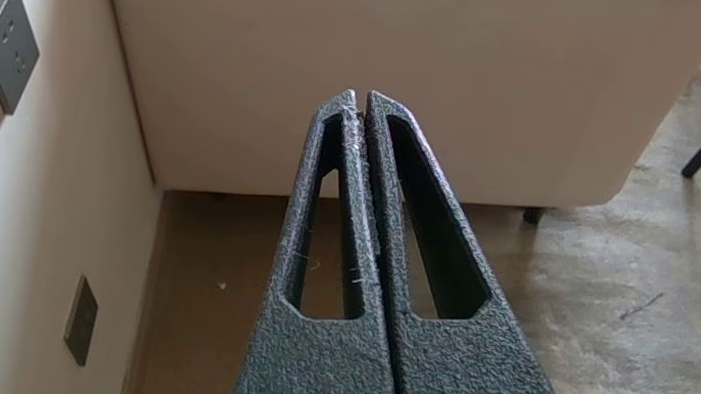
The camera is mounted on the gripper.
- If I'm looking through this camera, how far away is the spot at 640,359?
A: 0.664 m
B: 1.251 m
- B
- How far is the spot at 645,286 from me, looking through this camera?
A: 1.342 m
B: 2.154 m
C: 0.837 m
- A
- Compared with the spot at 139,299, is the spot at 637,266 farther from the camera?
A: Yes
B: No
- A
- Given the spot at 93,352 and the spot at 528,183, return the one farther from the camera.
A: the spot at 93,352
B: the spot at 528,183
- B
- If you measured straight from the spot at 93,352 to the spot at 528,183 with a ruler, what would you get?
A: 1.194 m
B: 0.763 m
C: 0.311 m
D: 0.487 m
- B
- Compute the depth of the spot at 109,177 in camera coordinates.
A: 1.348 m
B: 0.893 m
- B
